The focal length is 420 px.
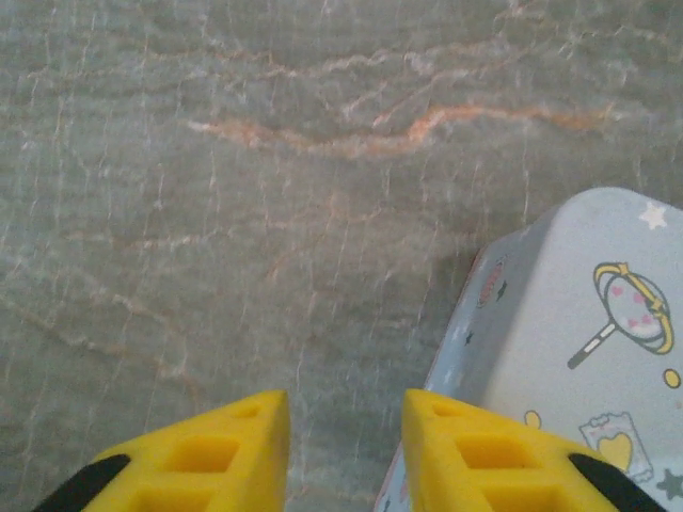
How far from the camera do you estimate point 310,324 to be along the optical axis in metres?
0.166

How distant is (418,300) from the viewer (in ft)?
0.543

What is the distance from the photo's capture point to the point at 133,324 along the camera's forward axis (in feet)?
0.554

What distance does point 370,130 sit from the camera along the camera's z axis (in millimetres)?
174

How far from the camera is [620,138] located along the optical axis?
0.170 meters

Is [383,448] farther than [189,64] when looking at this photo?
No

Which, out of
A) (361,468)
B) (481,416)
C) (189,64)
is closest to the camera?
(481,416)

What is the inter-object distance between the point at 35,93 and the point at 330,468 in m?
0.202

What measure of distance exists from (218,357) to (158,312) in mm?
31

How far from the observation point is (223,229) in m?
0.172

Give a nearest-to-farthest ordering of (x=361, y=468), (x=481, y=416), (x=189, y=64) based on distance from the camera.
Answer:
(x=481, y=416) → (x=361, y=468) → (x=189, y=64)

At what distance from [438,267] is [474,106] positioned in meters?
0.069

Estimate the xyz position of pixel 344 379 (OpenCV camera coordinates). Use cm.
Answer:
(-0.1, 5.0, 16.3)

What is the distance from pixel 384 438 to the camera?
160 millimetres

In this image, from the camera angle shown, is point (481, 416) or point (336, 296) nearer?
point (481, 416)

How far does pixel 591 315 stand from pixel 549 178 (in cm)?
9.4

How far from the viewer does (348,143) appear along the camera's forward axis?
174 mm

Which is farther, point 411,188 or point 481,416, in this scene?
point 411,188

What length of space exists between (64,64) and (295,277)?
14.0 cm

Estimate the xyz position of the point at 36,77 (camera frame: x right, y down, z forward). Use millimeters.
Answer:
(-136, -77, 182)

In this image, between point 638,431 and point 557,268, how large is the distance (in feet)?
0.123

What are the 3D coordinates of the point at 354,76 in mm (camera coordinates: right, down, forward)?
(4, -75, 177)

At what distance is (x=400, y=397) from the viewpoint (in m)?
0.162
